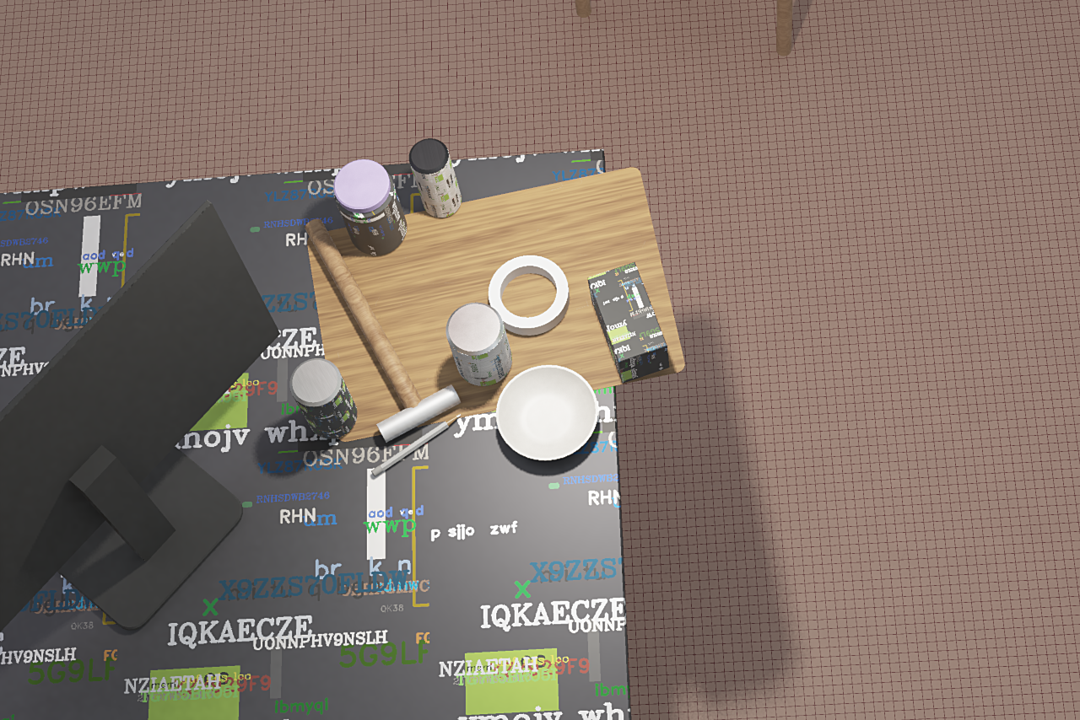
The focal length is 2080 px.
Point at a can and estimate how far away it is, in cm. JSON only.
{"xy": [479, 344], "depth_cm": 262.4}
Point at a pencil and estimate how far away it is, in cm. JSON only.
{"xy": [413, 446], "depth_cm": 268.8}
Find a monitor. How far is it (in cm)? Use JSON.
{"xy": [126, 429], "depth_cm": 246.4}
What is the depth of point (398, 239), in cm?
279.5
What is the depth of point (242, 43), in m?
3.91
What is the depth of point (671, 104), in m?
3.77
